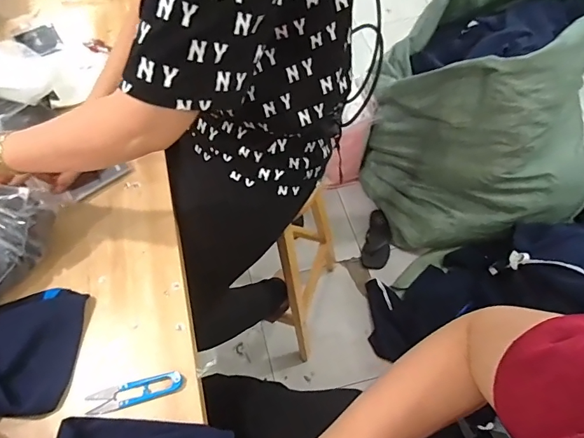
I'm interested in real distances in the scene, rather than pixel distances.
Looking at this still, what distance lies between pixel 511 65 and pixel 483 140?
0.730 feet

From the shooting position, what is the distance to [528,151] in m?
1.230

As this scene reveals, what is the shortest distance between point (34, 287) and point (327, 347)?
2.945 feet

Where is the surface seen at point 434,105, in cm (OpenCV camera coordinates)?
(39.2, -31.1, 118.5)

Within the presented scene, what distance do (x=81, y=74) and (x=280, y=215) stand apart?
0.472 m

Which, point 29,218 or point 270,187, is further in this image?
point 270,187

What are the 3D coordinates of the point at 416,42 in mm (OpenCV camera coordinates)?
(401, -569, 1399)

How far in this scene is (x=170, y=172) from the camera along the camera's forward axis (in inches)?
26.53

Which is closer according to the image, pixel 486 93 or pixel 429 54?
pixel 486 93

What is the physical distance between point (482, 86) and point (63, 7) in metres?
0.977

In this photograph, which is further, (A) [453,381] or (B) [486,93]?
(B) [486,93]

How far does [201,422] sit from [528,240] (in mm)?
1086

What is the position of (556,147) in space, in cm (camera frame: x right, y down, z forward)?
(78.6, -20.9, 127.8)

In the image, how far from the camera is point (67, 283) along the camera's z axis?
0.573 m

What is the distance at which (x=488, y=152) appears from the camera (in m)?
1.192

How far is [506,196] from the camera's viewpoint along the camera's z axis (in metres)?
1.283

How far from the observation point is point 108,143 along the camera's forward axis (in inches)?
17.24

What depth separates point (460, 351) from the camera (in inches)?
13.28

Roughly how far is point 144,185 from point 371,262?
924 mm

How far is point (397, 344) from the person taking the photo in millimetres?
1272

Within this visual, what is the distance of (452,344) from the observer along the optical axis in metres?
0.345

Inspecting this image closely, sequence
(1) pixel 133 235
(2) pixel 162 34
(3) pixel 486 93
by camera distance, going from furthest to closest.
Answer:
(3) pixel 486 93
(1) pixel 133 235
(2) pixel 162 34

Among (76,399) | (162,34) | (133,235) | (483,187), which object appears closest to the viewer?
(162,34)
